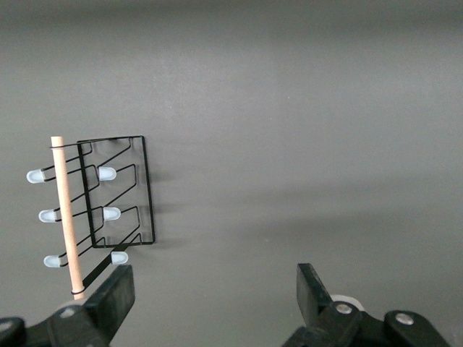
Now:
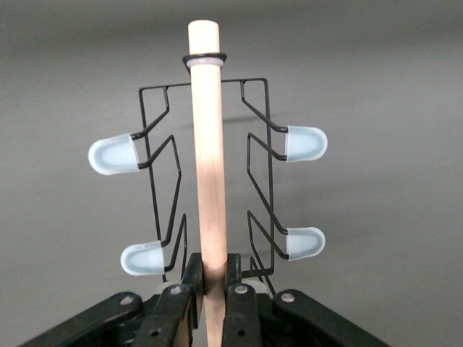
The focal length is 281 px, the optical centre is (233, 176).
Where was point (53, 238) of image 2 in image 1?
[20, 187]
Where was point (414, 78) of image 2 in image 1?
[331, 67]
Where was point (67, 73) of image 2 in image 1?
[30, 48]
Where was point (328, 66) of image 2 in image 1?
[253, 53]
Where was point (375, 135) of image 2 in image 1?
[293, 116]
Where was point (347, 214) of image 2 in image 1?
[266, 183]
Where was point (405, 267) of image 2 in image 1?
[316, 233]
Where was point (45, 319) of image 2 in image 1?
[14, 253]
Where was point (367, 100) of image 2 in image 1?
[287, 85]
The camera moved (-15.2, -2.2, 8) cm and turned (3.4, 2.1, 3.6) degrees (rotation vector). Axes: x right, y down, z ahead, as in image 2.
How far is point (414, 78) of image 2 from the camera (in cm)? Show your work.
Match in image 1: (331, 67)
Lens distortion: small
Corrected for the turn = (331, 67) rotated by (-3.4, -2.1, -3.6) degrees = (311, 82)
Parallax in x = 311 − 414 = -103 px
Pixels from centre = 311 − 233 = 78 px
Depth = (focal length × move right − pixels from centre × move ahead) ÷ parallax = (281 × (-15.2) − 78 × 8) ÷ (-103) = (-4271.2 − 624) ÷ (-103) = -4895.2 ÷ (-103) = 47.5 cm
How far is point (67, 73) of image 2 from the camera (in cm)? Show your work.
Match in image 1: (30, 48)
Lens distortion: small
Corrected for the turn = (30, 48) rotated by (-3.4, -2.1, -3.6) degrees = (12, 78)
Parallax in x = 12 − 67 = -55 px
Pixels from centre = 12 − 233 = -221 px
Depth = (focal length × move right − pixels from centre × move ahead) ÷ parallax = (281 × (-15.2) − (-221) × 8) ÷ (-55) = (-4271.2 − (-1768)) ÷ (-55) = -2503.2 ÷ (-55) = 45.5 cm
